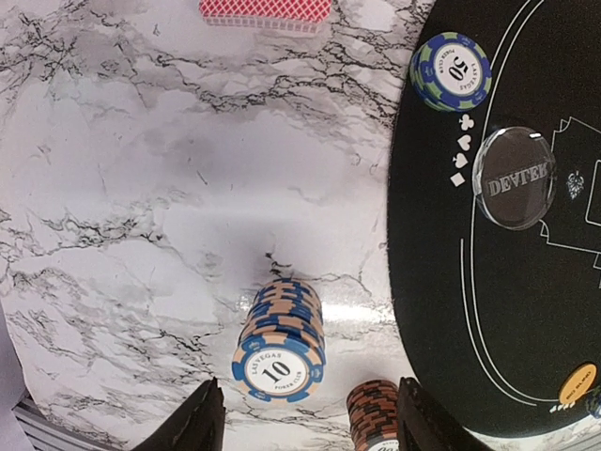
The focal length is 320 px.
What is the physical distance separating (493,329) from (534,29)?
0.660 ft

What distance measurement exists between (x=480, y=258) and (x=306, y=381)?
0.124m

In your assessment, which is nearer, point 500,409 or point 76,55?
point 76,55

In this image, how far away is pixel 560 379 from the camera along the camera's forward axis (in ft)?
0.664

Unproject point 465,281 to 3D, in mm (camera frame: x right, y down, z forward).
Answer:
(97, 30, 176)

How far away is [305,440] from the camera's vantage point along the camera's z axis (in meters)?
0.213

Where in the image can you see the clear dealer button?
[515,178]

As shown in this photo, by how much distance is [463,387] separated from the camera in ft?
0.650

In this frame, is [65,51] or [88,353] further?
[88,353]

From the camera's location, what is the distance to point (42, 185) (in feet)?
0.533

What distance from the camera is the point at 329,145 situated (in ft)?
0.523

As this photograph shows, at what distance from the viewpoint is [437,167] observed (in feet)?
0.522

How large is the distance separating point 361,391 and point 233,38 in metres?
0.228

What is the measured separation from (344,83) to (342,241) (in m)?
0.085

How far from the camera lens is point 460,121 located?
15.3cm

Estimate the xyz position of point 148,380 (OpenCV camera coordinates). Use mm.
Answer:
(-118, 111, 199)

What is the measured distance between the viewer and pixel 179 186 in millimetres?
164

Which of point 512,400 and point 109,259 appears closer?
point 109,259
